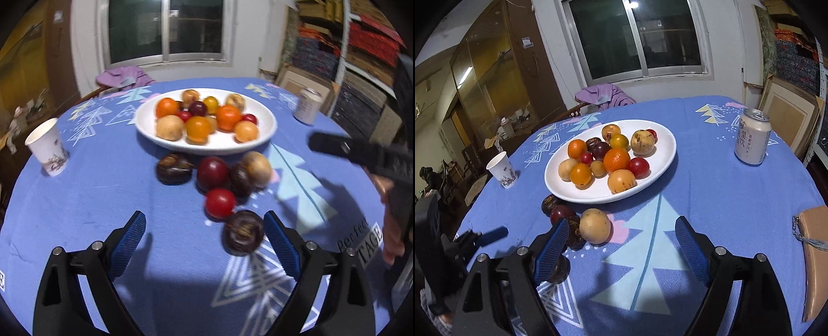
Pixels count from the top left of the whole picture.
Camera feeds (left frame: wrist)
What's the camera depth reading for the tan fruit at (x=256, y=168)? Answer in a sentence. The tan fruit at (x=256, y=168) appears at a camera distance of 169mm.
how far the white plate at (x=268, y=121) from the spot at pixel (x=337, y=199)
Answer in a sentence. From the white plate at (x=268, y=121) to the spot at pixel (x=337, y=199) it is 182mm.
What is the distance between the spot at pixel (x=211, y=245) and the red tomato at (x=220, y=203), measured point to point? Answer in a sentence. The distance separating the spot at pixel (x=211, y=245) and the red tomato at (x=220, y=203) is roughly 42mm.
